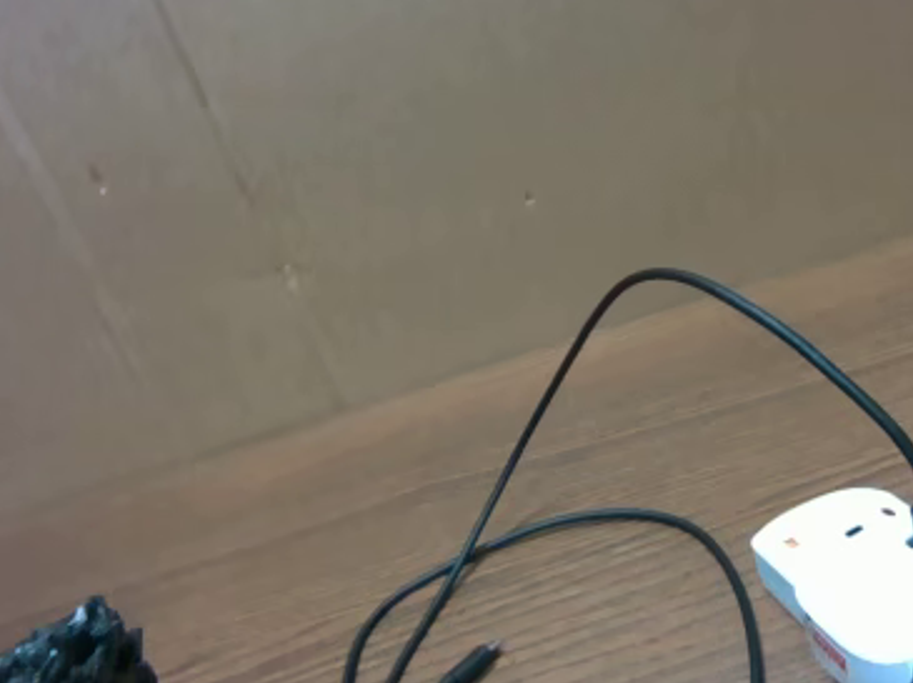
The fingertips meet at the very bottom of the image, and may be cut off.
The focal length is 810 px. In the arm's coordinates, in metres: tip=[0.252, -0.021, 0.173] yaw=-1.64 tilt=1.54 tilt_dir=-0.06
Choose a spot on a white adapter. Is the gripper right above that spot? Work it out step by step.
White adapter: pixel (874, 599)
Where the gripper would land: below the picture
Offset right in the picture ≈ 0.065 m
Offset up in the picture ≈ 0.131 m
Picture right, in the arm's axes = (cos(yaw), sin(yaw)) = (cos(-1.64), sin(-1.64)) = (-0.069, -0.998)
Picture up, in the arm's axes = (-sin(yaw), cos(yaw)) = (0.998, -0.069)
Move = offset right × picture right + offset up × picture up = 0.065 × (-0.069, -0.998) + 0.131 × (0.998, -0.069) = (0.126, -0.074) m
New position = tip + move = (0.252, -0.021) + (0.126, -0.074) = (0.378, -0.095) m
Distance to move = √(0.126² + (-0.074)²) = 0.146 m
Lined up (within 0.02 m)? 0.146 ≥ 0.02, so no
